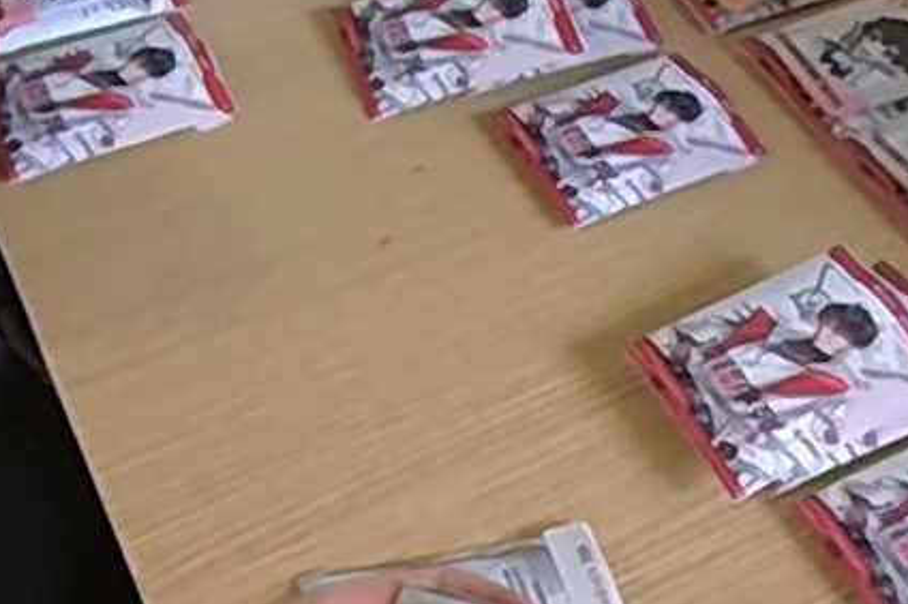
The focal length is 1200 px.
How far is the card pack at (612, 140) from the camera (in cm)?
54.1
